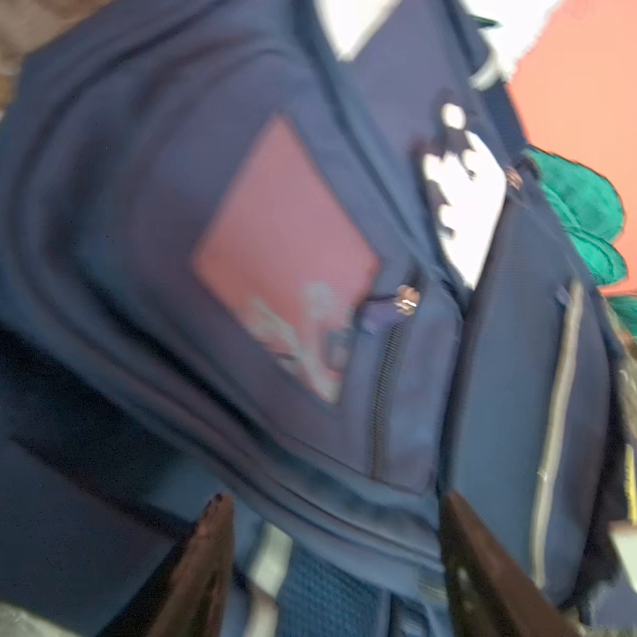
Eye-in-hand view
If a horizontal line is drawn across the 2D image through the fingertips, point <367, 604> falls below it.
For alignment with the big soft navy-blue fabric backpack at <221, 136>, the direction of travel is left.
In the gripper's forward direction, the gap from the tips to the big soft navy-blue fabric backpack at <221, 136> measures 7.7 cm.
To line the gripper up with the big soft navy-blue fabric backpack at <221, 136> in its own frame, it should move 4.0 cm to the left and 8.2 cm up.
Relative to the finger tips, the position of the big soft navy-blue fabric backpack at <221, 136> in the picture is higher.
